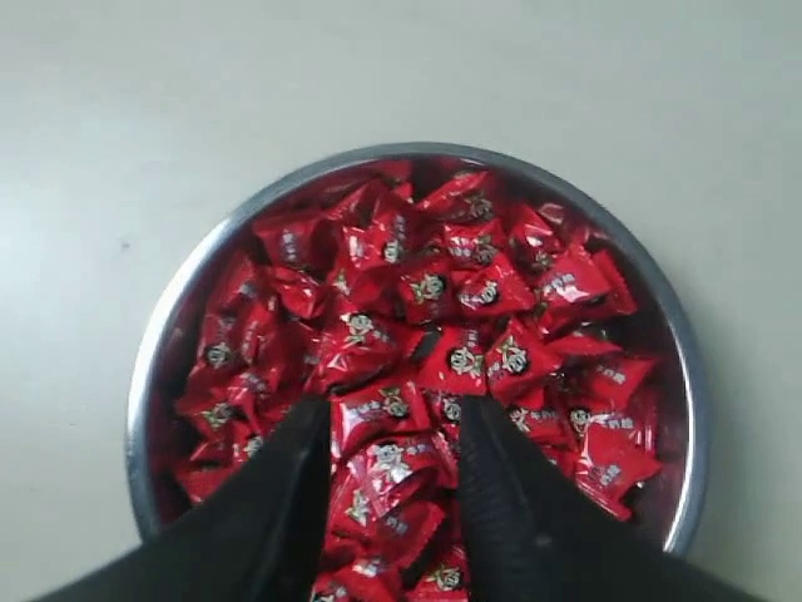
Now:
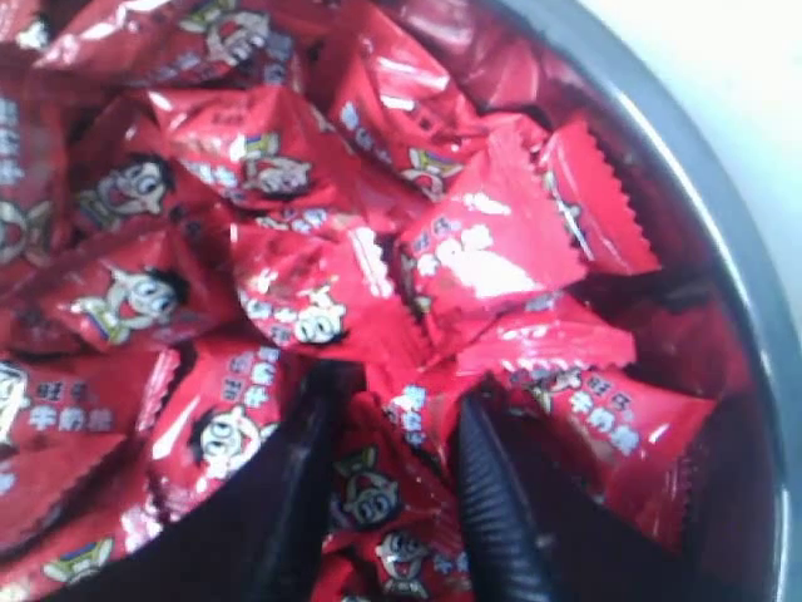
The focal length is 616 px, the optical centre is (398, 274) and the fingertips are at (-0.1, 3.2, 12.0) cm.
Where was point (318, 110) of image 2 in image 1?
[505, 234]
